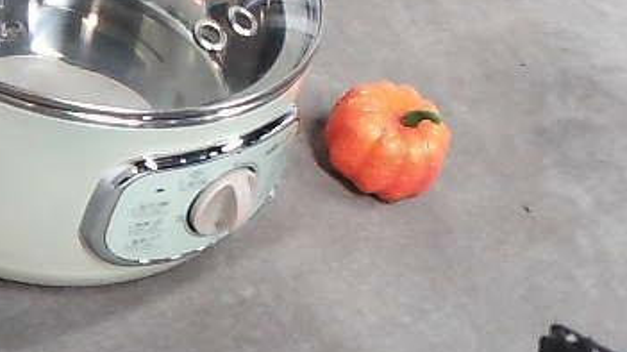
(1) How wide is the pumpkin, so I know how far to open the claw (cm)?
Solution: About 8.2 centimeters
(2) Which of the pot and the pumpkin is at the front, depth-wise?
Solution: The pot
